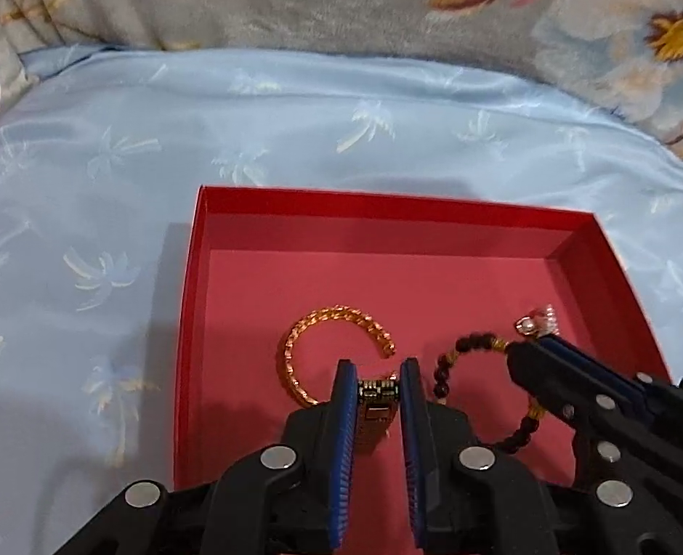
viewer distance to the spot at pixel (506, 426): 22 cm.
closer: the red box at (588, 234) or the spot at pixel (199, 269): The spot at pixel (199, 269).
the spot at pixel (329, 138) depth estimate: 30 cm.
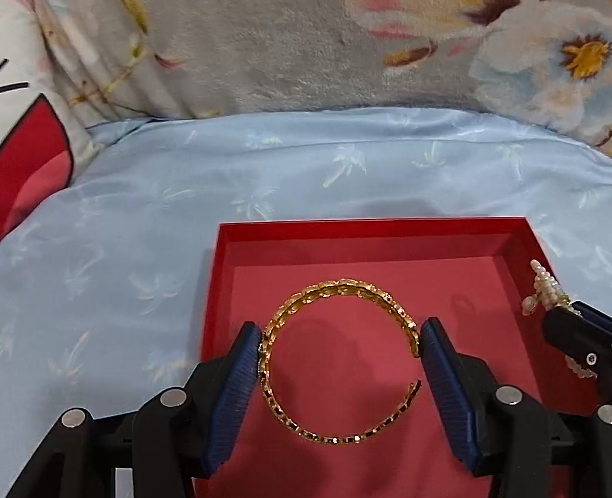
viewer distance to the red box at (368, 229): 26 cm.
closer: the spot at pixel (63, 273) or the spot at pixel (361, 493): The spot at pixel (361, 493).
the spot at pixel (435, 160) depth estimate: 33 cm.
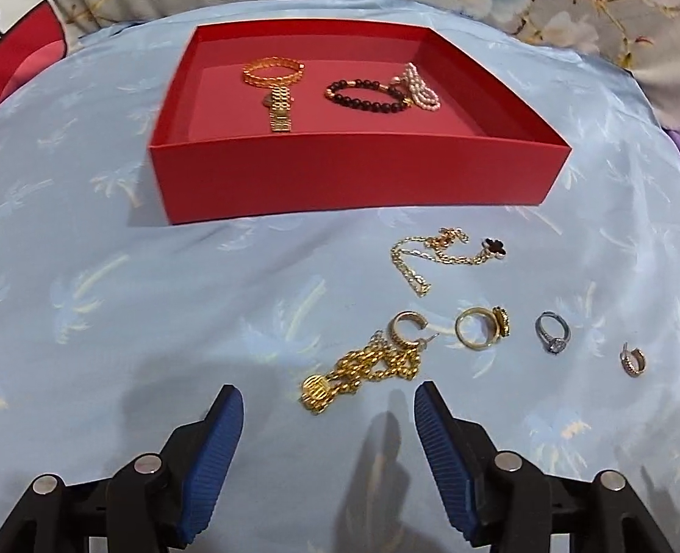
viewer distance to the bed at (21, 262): 16 cm.
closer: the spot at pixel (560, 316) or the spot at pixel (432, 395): The spot at pixel (432, 395).
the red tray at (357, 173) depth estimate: 19 cm.
